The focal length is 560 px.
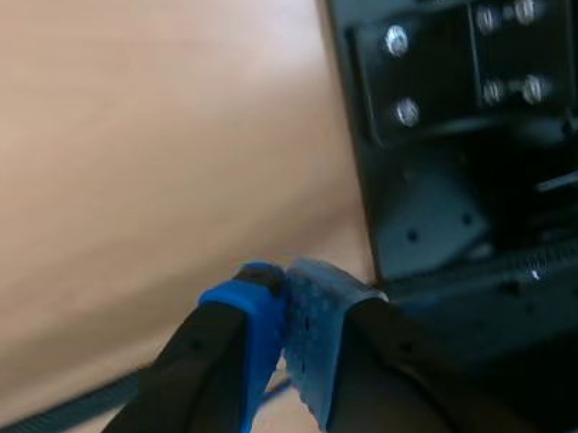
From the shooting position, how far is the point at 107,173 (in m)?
0.24

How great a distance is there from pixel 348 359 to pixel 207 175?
0.17 metres

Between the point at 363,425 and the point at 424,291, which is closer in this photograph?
the point at 363,425

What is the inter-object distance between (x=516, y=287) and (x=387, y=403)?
0.23 meters

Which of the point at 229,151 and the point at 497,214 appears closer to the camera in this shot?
the point at 229,151

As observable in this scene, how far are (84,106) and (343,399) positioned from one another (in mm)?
181

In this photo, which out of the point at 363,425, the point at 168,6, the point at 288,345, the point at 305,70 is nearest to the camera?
the point at 363,425

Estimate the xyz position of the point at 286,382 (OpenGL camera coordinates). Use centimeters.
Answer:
(-0.1, -8.5, -28.0)

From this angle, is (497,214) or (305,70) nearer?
(305,70)

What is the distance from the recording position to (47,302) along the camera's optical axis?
0.790 feet

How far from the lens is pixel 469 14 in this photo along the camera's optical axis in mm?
254

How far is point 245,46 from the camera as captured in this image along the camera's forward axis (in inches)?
9.86

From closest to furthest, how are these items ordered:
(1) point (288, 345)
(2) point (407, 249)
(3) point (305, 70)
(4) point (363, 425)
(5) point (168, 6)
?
(4) point (363, 425) → (1) point (288, 345) → (5) point (168, 6) → (3) point (305, 70) → (2) point (407, 249)

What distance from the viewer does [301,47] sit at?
258 millimetres

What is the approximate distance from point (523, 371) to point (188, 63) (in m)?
0.23

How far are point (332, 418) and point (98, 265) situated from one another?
6.52 inches

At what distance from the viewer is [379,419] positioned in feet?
0.30

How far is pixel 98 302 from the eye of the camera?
0.813 ft

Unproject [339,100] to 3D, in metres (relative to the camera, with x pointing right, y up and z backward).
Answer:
(0.023, 0.053, -0.267)

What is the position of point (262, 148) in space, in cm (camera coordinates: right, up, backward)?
(-1.3, 3.1, -26.0)

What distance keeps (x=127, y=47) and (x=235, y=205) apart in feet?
0.27

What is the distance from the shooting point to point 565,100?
0.23 meters

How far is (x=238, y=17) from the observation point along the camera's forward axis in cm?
24.8
